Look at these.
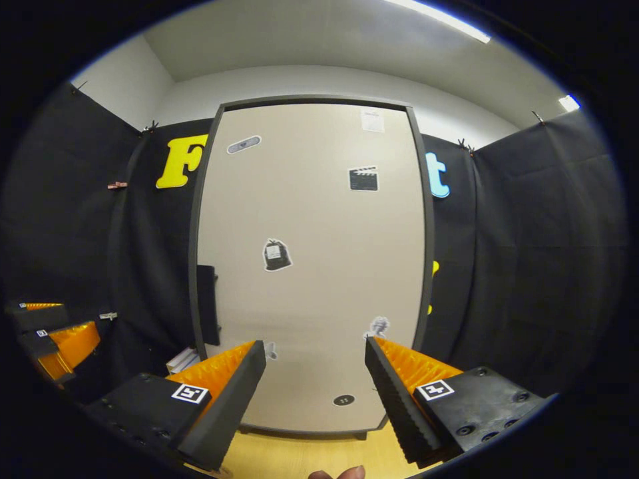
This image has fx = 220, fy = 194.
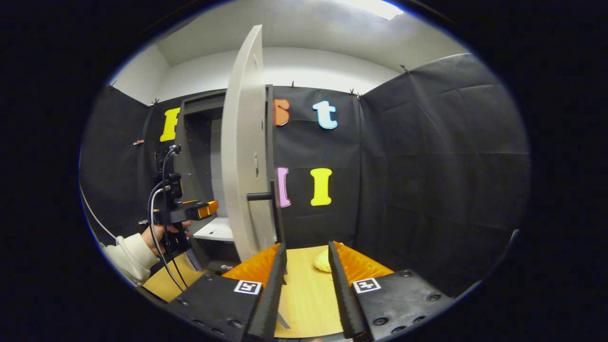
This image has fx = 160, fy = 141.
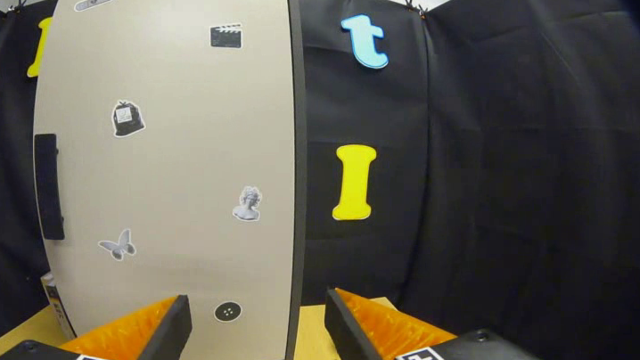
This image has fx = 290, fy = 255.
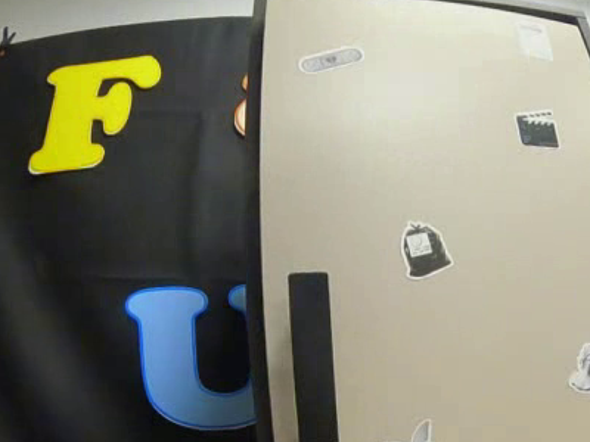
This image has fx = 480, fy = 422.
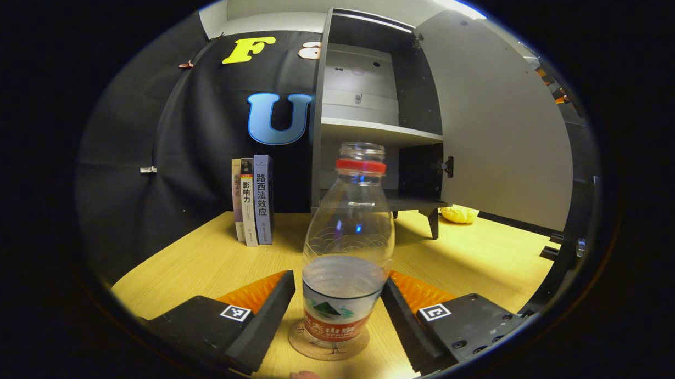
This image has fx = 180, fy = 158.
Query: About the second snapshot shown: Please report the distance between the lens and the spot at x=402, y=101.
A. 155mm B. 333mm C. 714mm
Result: C. 714mm
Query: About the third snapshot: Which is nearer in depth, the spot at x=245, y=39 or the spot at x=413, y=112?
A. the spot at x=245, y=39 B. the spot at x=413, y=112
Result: A. the spot at x=245, y=39
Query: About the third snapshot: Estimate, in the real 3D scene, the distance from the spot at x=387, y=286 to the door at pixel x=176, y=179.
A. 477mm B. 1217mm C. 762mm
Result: B. 1217mm
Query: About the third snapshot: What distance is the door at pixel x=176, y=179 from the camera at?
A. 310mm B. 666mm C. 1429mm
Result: A. 310mm
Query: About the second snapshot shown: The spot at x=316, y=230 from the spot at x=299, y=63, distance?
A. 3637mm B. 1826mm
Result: B. 1826mm
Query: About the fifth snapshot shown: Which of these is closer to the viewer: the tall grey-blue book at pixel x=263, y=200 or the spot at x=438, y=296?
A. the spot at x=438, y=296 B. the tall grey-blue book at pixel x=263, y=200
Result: A. the spot at x=438, y=296
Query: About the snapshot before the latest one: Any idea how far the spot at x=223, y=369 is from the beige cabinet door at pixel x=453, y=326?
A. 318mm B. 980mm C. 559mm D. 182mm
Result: C. 559mm
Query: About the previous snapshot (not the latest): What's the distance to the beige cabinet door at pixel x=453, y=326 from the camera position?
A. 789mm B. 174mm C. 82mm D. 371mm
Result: D. 371mm
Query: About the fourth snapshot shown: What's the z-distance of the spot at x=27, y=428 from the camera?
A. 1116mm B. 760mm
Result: B. 760mm
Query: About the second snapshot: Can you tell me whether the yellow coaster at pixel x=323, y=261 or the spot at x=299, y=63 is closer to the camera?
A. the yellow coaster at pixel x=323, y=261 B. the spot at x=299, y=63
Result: A. the yellow coaster at pixel x=323, y=261
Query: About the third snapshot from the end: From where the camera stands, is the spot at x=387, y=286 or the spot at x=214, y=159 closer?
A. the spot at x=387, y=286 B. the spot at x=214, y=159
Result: B. the spot at x=214, y=159
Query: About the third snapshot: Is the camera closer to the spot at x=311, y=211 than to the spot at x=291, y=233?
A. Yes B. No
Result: B. No
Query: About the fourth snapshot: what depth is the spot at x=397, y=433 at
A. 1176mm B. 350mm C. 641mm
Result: B. 350mm
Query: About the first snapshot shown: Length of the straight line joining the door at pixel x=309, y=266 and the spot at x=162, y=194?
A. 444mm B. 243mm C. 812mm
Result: C. 812mm
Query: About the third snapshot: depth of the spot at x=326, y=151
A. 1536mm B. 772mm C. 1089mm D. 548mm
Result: C. 1089mm
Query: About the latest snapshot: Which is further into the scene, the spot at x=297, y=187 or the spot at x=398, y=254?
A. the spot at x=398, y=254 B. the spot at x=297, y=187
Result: B. the spot at x=297, y=187
